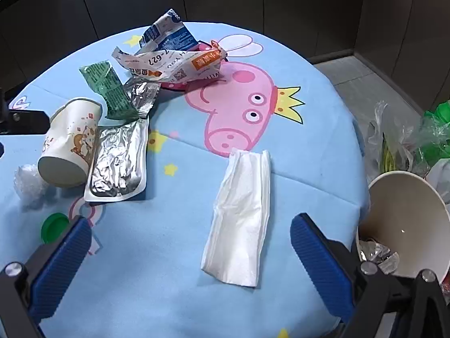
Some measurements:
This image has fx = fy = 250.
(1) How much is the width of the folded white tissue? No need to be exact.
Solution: Roughly 0.04 m
